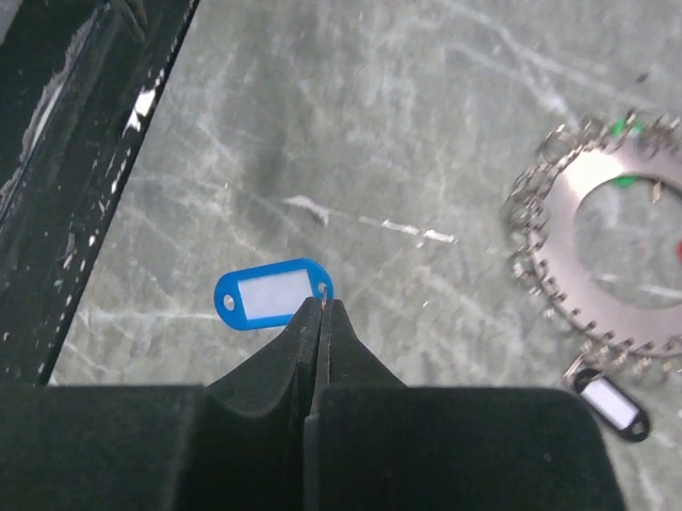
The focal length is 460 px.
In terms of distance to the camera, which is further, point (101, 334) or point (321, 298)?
point (101, 334)

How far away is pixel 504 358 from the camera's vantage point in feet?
0.89

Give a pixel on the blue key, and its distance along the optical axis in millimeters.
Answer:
(270, 294), 156 millimeters

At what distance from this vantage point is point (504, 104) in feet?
1.02

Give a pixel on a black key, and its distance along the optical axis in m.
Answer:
[612, 402], 0.261 m

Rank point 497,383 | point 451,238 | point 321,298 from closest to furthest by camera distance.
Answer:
point 321,298 < point 497,383 < point 451,238

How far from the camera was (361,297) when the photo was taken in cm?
28.1

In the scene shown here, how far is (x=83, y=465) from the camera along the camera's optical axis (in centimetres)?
3.0

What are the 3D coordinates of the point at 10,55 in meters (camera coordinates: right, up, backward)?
(-0.231, 0.139, -0.318)

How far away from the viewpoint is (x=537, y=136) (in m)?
0.31

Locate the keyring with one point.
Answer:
[648, 323]

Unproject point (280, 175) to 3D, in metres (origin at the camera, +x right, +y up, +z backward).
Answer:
(-0.039, 0.052, -0.301)

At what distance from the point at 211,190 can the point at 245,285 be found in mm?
157

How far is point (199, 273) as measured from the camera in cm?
28.5

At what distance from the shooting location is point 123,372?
270 millimetres

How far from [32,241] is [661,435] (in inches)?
15.47

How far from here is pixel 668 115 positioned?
0.31 m

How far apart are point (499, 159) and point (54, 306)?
11.58 inches

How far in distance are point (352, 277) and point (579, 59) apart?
0.22 meters

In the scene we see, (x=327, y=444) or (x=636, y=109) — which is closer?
(x=327, y=444)
